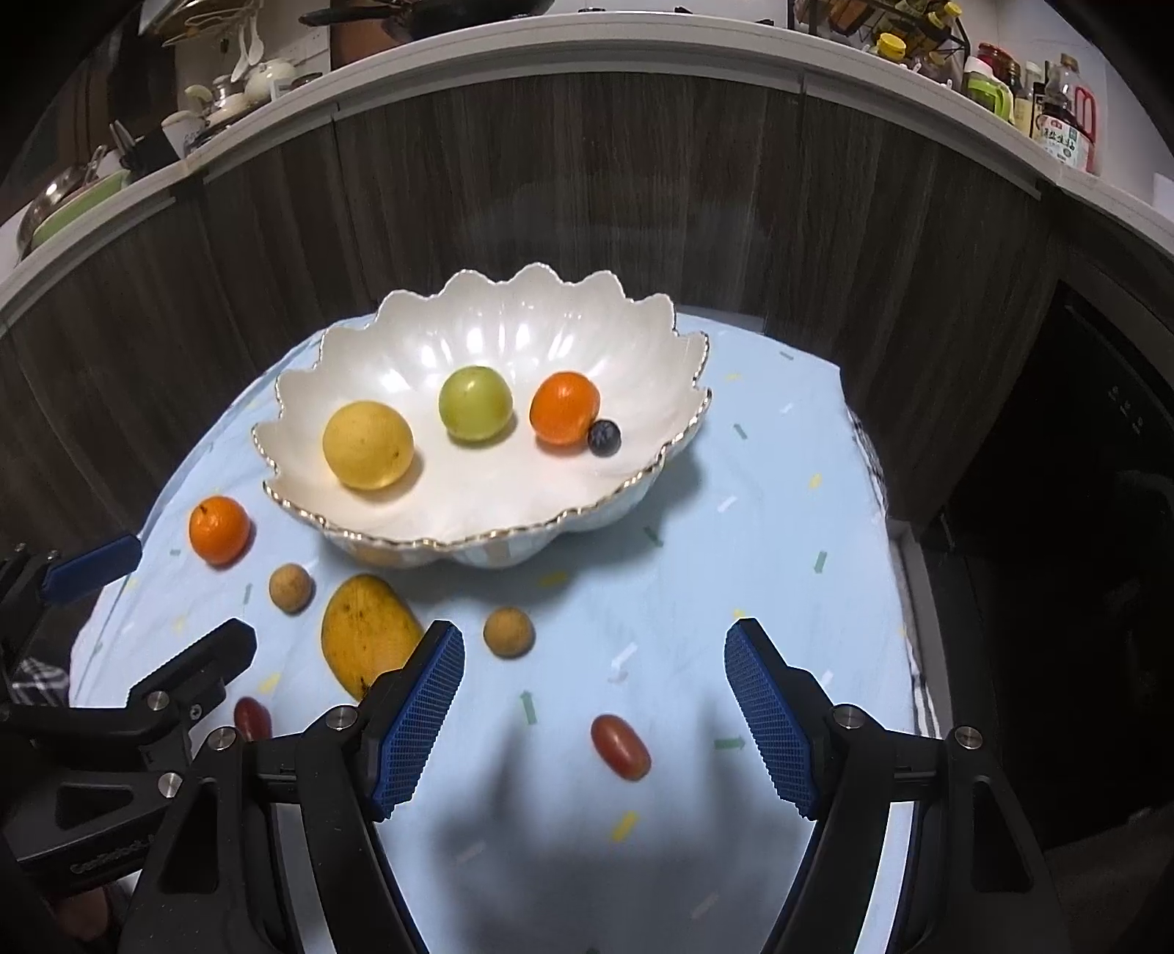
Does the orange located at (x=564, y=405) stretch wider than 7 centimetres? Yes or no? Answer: No
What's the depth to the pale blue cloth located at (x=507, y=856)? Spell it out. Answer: Fourteen centimetres
